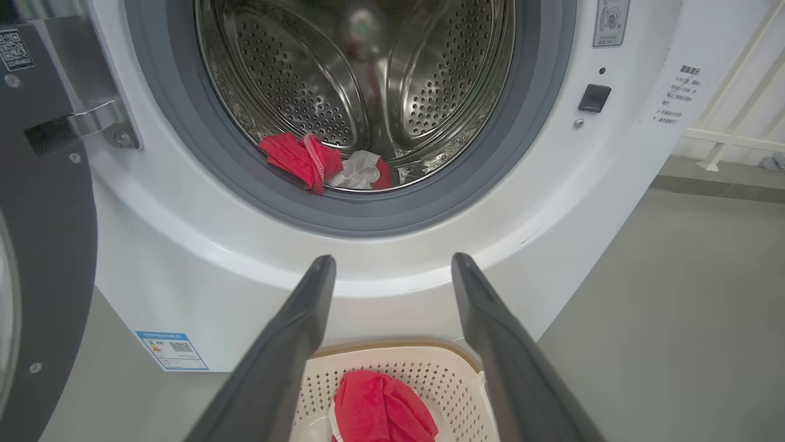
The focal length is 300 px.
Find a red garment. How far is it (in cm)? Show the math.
Position in the image: (382, 415)
Edge pixels: (334, 406), (425, 406)
Size in the image = 425 - 334 = 91 px
Physical size ≈ 13.4 cm
Distance = focal length × physical size / size in the image = 300 × 13.4 / 91 = 44.2 cm
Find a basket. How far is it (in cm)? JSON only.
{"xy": [434, 369], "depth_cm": 46.3}
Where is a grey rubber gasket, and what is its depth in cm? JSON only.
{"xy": [339, 213], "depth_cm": 33.0}
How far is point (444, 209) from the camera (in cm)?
32.5
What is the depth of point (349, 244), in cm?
35.0
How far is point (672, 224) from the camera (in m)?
1.066
